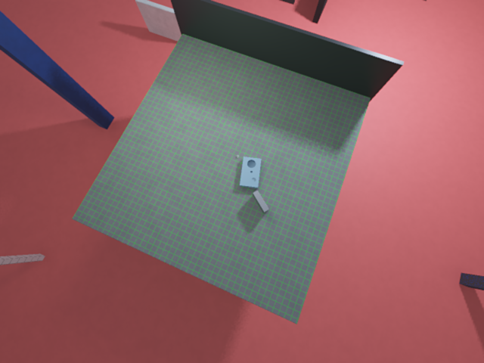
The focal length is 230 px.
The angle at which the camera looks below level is 76 deg.
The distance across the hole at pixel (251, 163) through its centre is 45 millimetres.
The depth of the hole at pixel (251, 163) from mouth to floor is 21 millimetres.
